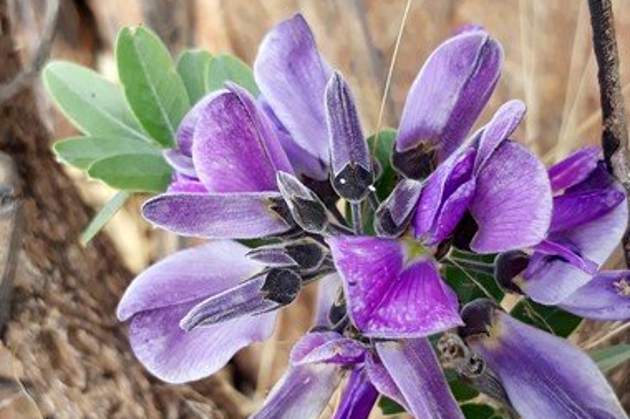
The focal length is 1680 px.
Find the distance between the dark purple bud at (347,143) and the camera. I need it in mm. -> 255 mm
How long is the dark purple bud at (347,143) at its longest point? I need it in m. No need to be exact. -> 0.02 m
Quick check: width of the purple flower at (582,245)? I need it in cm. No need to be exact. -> 2 cm
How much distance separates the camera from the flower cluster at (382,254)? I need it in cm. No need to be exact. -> 24 cm
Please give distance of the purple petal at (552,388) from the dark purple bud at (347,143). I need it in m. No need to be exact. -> 0.05 m
